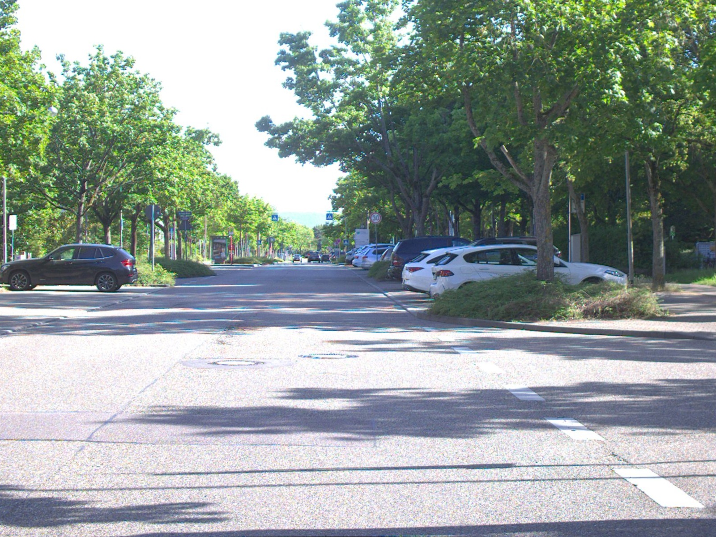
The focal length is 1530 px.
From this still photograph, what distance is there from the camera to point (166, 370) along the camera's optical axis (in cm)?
1769

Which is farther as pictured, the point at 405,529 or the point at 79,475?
the point at 79,475

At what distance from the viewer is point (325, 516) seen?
8635 millimetres

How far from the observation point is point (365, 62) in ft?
228

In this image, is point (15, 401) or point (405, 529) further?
point (15, 401)

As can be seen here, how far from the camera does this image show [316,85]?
212 ft

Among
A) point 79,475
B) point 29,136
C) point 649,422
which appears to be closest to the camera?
point 79,475

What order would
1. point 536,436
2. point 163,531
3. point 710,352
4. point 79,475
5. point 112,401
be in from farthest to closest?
point 710,352 → point 112,401 → point 536,436 → point 79,475 → point 163,531

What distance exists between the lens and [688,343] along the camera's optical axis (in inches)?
965

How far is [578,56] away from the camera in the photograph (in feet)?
93.1

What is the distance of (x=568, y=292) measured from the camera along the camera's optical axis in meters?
29.9

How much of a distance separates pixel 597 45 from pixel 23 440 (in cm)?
1866

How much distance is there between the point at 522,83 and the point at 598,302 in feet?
20.9

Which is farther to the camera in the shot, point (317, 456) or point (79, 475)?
point (317, 456)

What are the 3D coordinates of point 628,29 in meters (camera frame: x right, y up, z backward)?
(4.82, 4.22, -27.31)

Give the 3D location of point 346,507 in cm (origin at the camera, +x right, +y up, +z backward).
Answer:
(-7, -136, -880)

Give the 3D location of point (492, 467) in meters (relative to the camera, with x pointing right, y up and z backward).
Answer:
(0.92, -1.36, -10.53)

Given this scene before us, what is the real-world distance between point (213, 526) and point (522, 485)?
2.27 meters

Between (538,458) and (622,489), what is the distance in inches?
55.6

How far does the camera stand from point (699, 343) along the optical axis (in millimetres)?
24449

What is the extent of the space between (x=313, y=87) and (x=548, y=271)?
34.9 metres

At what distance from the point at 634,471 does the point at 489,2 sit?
18605 millimetres

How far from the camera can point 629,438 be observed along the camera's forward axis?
11.9m
